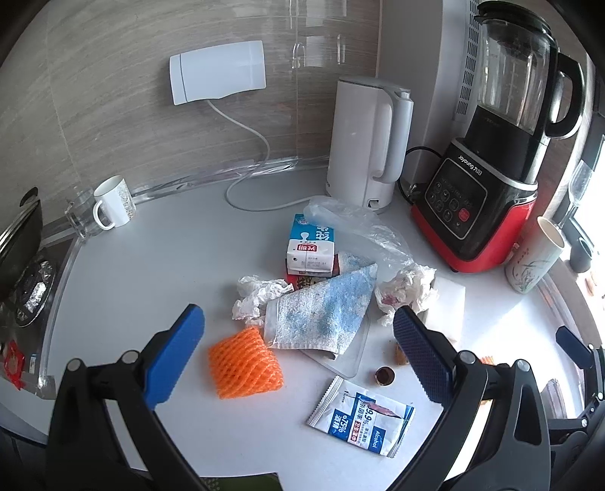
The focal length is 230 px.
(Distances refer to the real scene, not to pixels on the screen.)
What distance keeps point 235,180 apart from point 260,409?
49.0 centimetres

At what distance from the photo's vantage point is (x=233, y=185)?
526 millimetres

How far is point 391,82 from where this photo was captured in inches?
12.56

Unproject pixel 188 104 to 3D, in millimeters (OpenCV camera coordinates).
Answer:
(-236, -306, 391)

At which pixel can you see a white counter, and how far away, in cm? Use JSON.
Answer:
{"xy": [151, 264], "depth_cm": 35.8}

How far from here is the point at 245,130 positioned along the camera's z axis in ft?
1.567

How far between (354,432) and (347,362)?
9.1 cm

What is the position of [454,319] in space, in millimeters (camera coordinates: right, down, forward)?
(222, 104, 264)

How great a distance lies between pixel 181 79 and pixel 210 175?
0.256 metres

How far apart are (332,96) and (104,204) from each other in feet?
1.911

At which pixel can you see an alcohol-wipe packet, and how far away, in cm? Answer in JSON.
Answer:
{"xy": [363, 416], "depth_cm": 20.2}

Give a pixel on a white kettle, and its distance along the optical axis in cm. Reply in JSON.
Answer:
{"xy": [367, 144], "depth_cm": 34.7}

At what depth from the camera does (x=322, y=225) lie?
0.352m

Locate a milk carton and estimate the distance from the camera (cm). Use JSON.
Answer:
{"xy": [310, 246], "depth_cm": 31.8}

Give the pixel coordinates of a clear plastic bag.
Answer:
[356,227]

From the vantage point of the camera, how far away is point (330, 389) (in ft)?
0.745

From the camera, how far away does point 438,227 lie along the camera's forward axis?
0.356m

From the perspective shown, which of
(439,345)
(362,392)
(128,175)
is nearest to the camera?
(439,345)

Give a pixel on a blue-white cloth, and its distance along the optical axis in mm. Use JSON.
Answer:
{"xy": [321, 314], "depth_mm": 273}

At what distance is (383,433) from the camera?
0.185m

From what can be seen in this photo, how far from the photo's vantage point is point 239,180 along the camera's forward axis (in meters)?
0.538

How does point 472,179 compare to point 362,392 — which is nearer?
point 362,392

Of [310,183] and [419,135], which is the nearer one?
[419,135]
